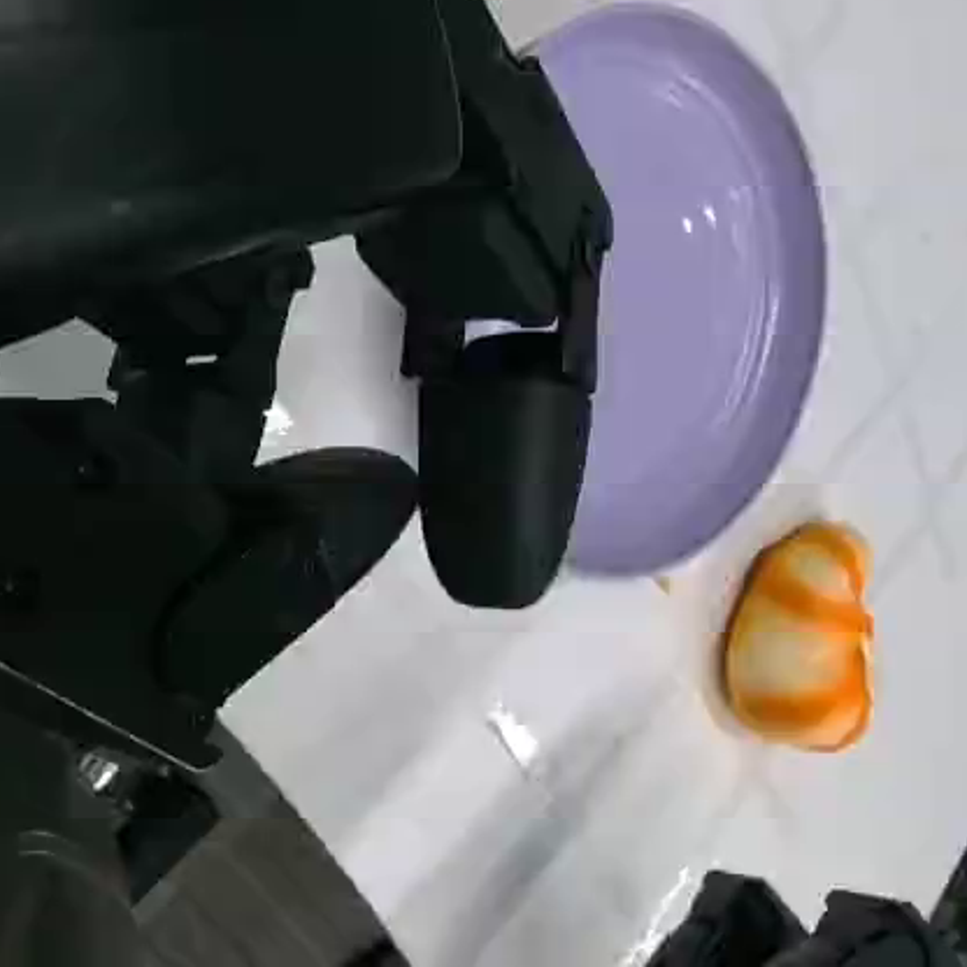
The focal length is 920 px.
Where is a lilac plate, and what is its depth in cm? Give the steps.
Position in the image: (714, 270)
Opposite edges: (670, 7), (706, 542)
Span in the image = √((706 - 670)² + (542 - 7)²) = 536 px
Physical span ≈ 19.1 cm
Distance = focal length · physical span / span in the image = 920 · 19.1 / 536 = 32.8 cm
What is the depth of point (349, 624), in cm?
28.7
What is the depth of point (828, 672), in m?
0.38
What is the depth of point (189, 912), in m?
0.87
